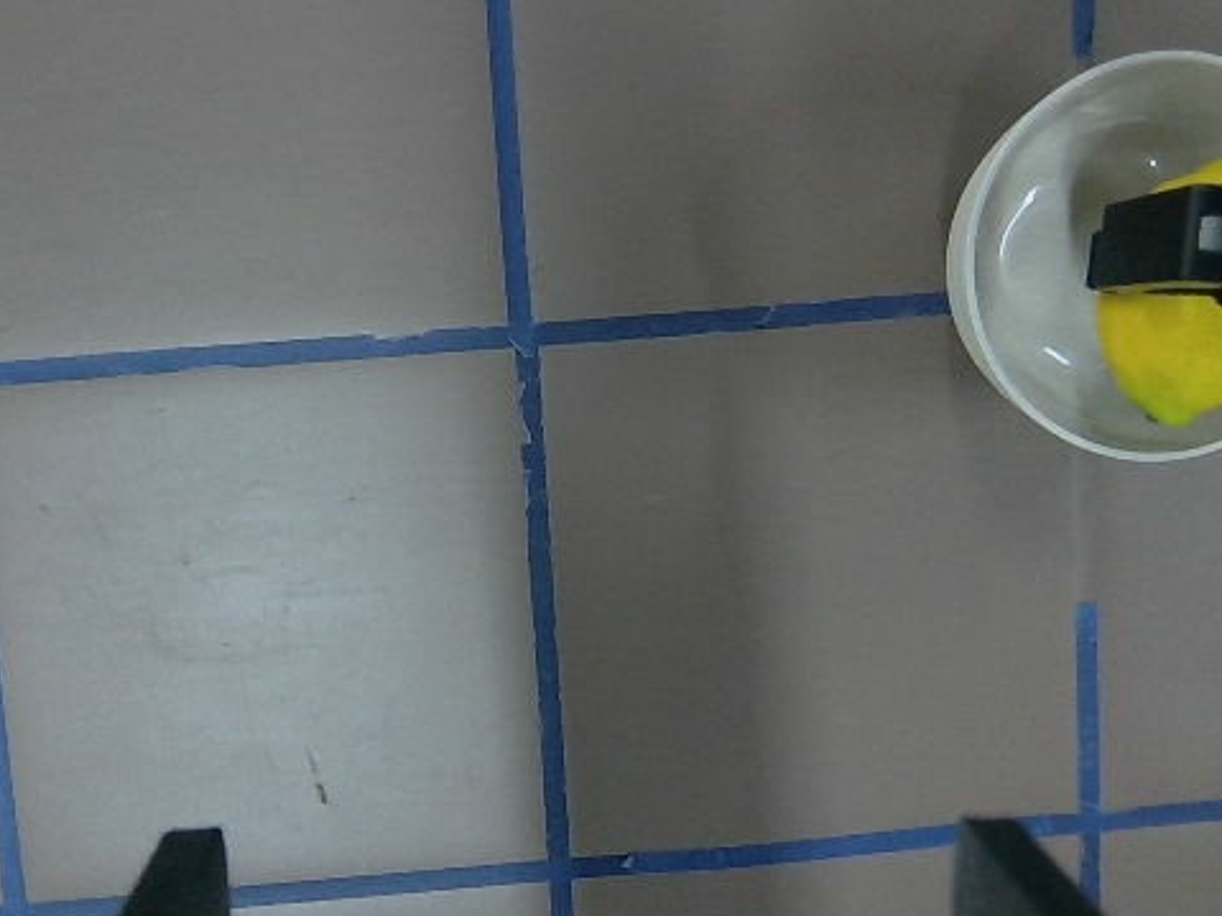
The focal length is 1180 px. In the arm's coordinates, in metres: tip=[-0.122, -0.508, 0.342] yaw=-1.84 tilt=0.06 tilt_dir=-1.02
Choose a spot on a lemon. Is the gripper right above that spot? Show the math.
Lemon: at (1185, 353)
Going straight down, the gripper lands at: (494, 501)
Error right in the image: about 0.252 m
Error up in the image: about 0.060 m
Image right, in the arm's axes = (cos(yaw), sin(yaw)) = (cos(-1.84), sin(-1.84)) = (-0.266, -0.964)
Image up, in the arm's axes = (-sin(yaw), cos(yaw)) = (0.964, -0.266)
Move = error right * image right + error up * image up = 0.252 * (-0.266, -0.964) + 0.060 * (0.964, -0.266) = (-0.009, -0.259) m
Target = tip + move = (-0.122, -0.508) + (-0.009, -0.259) = (-0.131, -0.767) m
Length of the move = sqrt((-0.009)^2 + (-0.259)^2) = 0.259 m
Lined up (within 0.02 m)? 0.259 >= 0.02, so no
